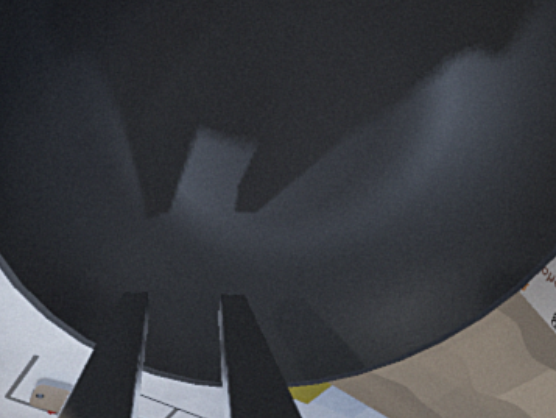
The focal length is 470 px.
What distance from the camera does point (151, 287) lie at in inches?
6.40

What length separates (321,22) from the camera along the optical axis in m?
0.137

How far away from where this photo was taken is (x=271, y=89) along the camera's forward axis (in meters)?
0.144

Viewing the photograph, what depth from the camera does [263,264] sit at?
0.178 meters

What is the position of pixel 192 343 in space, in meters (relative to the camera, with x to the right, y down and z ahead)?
(-0.032, 0.049, 0.167)

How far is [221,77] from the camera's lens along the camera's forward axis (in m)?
0.139

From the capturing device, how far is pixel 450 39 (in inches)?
5.62

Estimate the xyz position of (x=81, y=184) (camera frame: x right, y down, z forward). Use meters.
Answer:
(-0.062, -0.008, 0.140)

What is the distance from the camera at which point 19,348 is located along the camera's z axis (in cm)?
19.1

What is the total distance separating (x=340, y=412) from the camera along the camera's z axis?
0.253 m
